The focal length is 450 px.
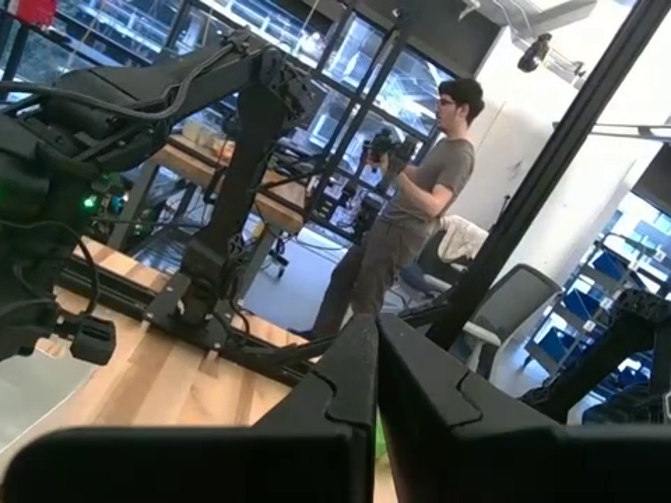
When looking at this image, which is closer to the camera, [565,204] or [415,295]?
[415,295]

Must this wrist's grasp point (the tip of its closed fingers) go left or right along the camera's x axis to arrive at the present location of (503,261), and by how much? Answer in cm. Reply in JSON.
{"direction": "right", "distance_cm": 24.3}

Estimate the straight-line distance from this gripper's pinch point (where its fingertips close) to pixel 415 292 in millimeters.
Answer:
3624

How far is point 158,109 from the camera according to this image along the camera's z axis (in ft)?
1.221

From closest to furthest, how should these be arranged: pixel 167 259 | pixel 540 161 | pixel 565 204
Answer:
pixel 540 161 → pixel 167 259 → pixel 565 204

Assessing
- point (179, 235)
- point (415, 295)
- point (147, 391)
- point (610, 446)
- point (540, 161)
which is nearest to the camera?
point (610, 446)

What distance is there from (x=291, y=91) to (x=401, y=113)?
4.198 metres

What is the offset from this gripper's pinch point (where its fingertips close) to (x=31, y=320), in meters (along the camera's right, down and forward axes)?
(-0.228, 0.029, 0.212)

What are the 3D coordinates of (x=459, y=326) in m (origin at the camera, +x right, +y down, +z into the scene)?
(0.192, 0.116, 0.700)

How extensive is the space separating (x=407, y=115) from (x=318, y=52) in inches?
41.56

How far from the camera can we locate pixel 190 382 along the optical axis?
23.95 inches

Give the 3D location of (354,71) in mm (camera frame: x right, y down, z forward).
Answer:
(183, -1732, 4377)

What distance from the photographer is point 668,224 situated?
14.246 feet

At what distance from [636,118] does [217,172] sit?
3.361 metres

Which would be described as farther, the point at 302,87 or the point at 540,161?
the point at 540,161

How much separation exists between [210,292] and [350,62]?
4.140 meters

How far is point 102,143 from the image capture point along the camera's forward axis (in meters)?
0.330

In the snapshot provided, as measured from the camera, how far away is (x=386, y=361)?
0.085 m

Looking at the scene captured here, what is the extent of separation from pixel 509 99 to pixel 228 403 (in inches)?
178.72

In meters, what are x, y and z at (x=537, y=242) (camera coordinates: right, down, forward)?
(1.845, -0.082, 4.109)

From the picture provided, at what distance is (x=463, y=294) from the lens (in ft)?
2.263

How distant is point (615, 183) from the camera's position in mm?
3989

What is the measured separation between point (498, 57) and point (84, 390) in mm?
4723

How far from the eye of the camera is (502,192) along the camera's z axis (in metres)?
4.628

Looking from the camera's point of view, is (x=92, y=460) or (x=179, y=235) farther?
(x=179, y=235)

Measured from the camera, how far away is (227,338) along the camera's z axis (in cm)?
70.7

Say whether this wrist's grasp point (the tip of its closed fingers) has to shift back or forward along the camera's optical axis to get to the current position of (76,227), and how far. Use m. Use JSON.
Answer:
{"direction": "forward", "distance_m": 0.229}
